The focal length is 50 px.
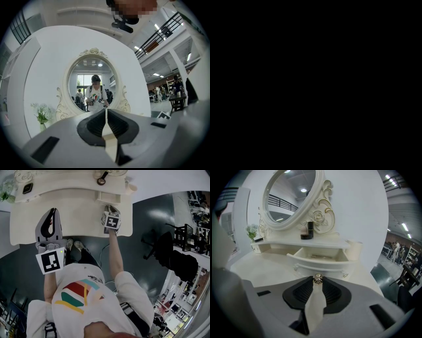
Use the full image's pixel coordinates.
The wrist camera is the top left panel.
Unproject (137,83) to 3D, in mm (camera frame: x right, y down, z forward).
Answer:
(435, -17, 619)

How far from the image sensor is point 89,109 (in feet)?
1.228

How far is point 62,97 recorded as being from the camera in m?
0.301

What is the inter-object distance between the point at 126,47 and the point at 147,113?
50.26 inches

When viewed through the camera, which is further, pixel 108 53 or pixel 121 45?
pixel 121 45

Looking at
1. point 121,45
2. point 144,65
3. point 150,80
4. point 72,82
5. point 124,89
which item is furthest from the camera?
point 150,80

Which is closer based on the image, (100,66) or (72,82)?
(72,82)

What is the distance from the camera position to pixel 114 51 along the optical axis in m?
0.643

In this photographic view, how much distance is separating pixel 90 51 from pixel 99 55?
107 millimetres

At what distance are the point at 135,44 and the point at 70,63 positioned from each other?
508.4cm

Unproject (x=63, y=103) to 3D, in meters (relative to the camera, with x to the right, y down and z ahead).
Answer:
(-0.319, 0.144, 0.296)

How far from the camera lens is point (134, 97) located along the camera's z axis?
528 millimetres

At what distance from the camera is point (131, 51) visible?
0.872m

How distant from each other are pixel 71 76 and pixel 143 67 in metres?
3.035

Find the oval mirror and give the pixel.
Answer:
(91, 83)

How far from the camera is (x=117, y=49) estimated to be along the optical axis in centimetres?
68.5

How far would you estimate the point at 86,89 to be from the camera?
0.422 meters

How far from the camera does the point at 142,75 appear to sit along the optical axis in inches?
29.26
